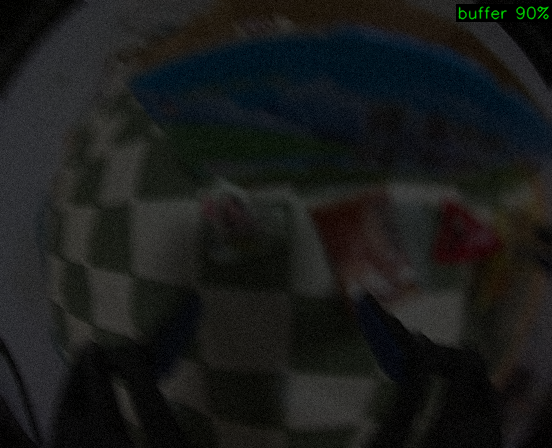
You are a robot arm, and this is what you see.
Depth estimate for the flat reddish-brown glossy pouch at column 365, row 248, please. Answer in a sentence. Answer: The scene depth at the flat reddish-brown glossy pouch at column 365, row 248 is 14.2 centimetres.
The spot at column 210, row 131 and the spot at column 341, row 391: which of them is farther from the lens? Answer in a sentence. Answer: Looking at the spot at column 210, row 131 and the spot at column 341, row 391, the one further back is the spot at column 341, row 391.
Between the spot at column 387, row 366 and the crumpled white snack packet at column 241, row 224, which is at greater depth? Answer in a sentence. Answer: Depth comparison of the spot at column 387, row 366 and the crumpled white snack packet at column 241, row 224: the farther is the crumpled white snack packet at column 241, row 224.
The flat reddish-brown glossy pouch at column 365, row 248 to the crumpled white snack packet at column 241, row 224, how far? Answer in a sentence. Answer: The real-world distance between the flat reddish-brown glossy pouch at column 365, row 248 and the crumpled white snack packet at column 241, row 224 is approximately 9.2 centimetres.
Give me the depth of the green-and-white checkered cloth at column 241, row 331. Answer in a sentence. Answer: The estimated depth of the green-and-white checkered cloth at column 241, row 331 from the camera is 15.3 centimetres.
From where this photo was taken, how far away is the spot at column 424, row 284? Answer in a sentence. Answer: The depth of the spot at column 424, row 284 is 13.4 centimetres.
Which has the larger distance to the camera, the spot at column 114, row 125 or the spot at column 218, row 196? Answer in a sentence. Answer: In terms of distance to the camera, between the spot at column 114, row 125 and the spot at column 218, row 196 the larger belongs to the spot at column 114, row 125.
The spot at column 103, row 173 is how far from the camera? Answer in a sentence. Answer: In this image, the depth of the spot at column 103, row 173 is roughly 19.3 centimetres.
